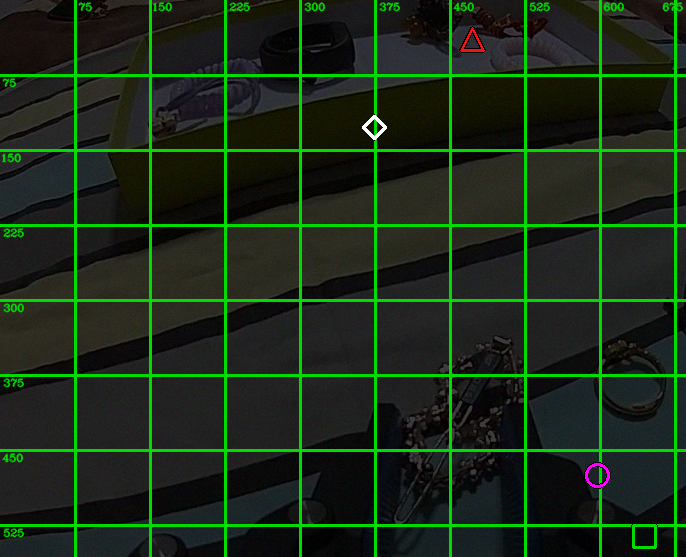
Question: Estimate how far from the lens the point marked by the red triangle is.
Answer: 29cm

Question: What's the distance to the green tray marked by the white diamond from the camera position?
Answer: 20cm

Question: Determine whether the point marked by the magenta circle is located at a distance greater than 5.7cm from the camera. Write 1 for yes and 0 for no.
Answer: 1

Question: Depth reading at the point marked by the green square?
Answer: 6cm

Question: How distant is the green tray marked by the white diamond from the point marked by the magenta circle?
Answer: 15cm

